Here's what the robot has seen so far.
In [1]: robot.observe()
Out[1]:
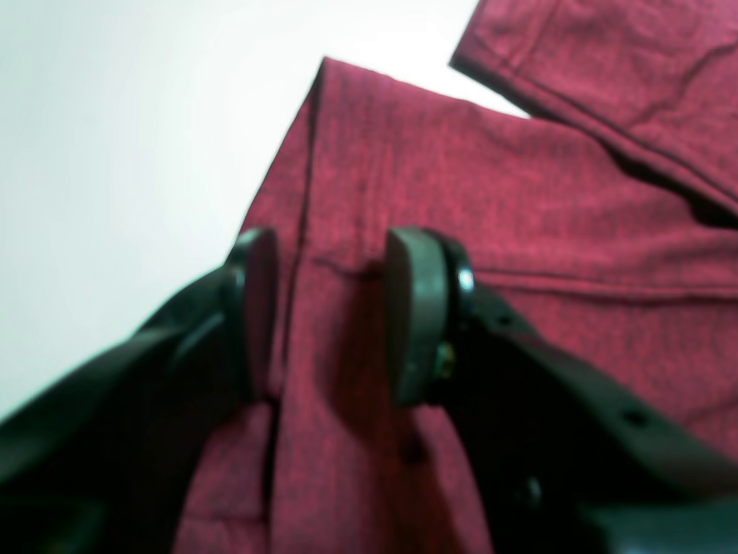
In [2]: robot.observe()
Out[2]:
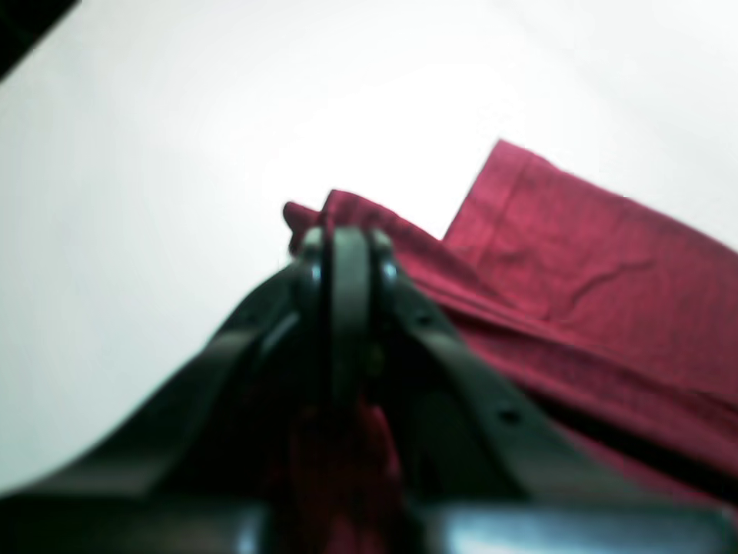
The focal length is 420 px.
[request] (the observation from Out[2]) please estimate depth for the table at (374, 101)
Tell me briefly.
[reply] The estimated depth of the table at (374, 101) from the camera is 259 mm.
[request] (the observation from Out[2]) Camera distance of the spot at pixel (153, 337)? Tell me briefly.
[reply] The depth of the spot at pixel (153, 337) is 191 mm.
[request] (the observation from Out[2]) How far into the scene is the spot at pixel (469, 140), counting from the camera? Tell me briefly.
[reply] Along the camera's viewing axis, the spot at pixel (469, 140) is 252 mm out.
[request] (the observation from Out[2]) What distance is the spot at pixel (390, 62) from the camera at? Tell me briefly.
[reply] From where the picture was taken, the spot at pixel (390, 62) is about 271 mm away.
